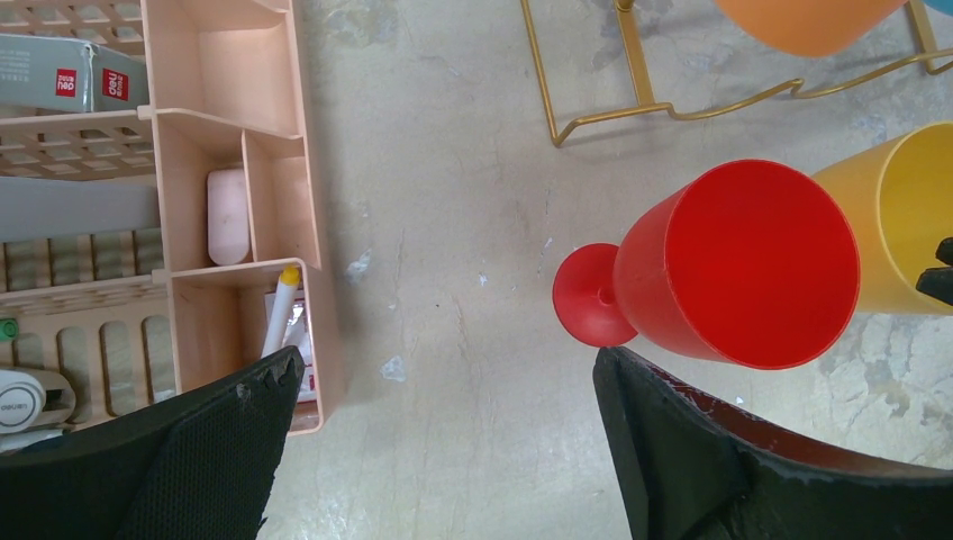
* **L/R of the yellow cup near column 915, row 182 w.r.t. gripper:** Right.
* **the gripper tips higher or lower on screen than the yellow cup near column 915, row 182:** Lower.
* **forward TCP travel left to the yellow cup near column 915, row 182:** 11.2 cm.
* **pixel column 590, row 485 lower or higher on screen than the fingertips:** Lower.
